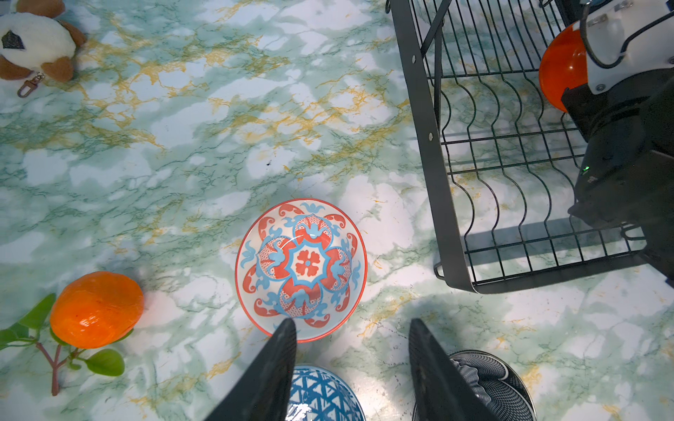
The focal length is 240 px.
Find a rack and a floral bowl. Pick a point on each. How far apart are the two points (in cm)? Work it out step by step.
Rack: pixel (502, 148), depth ≈ 33.1 cm
Floral bowl: pixel (303, 258), depth ≈ 27.1 cm
Offset in the image plane ≈ 29.7 cm
Depth offset = 33.1 - 27.1 = 6.0 cm
Straight-line distance = √(offset in the image plane² + depth offset²) = √(29.7² + 6.0²) = 30.3 cm
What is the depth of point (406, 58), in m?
0.304
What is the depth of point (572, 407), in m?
0.271
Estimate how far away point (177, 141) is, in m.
0.294
